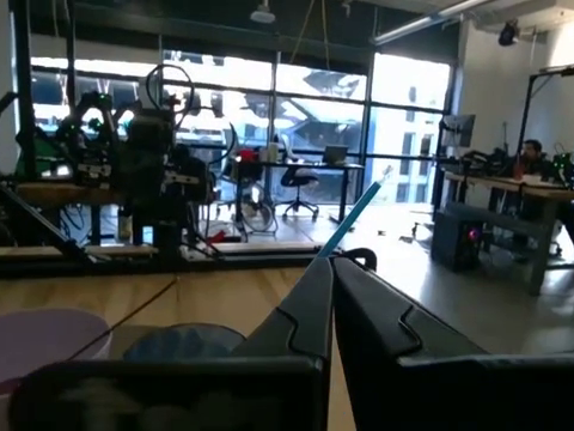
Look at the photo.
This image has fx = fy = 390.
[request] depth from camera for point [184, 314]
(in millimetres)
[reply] approximately 581 mm
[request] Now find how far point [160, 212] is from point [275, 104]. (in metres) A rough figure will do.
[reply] approximately 4.24 m
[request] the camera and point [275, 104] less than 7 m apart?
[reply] yes
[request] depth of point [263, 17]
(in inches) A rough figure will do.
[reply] approximately 168 in
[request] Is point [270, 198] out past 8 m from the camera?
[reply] no
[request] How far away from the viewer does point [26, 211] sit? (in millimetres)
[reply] approximately 649 mm
